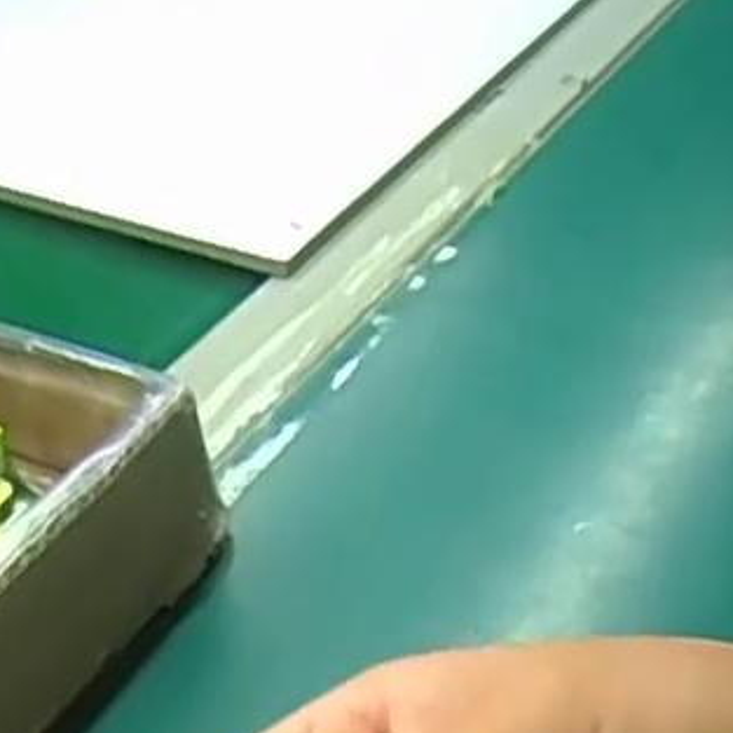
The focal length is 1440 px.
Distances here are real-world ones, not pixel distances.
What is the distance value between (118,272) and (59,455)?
0.136 metres

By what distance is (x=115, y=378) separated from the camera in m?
0.381

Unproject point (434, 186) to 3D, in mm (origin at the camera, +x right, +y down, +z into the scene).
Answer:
(26, -68, 543)

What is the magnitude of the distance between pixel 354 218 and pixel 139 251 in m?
0.080

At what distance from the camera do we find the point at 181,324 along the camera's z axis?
1.689ft

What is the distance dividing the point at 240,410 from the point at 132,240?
109mm

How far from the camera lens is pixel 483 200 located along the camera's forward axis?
536 mm

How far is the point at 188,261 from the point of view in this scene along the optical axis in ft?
1.708

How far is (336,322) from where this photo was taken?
47.7cm

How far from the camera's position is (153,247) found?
524mm

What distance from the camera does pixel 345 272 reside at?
20.01 inches

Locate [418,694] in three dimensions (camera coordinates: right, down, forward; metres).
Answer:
(0.008, 0.050, 0.223)

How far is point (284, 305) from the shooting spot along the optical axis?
491mm

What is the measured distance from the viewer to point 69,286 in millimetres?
525

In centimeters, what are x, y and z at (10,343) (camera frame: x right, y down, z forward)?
(-9.8, -0.6, 39.4)

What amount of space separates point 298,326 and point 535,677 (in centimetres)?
28.2
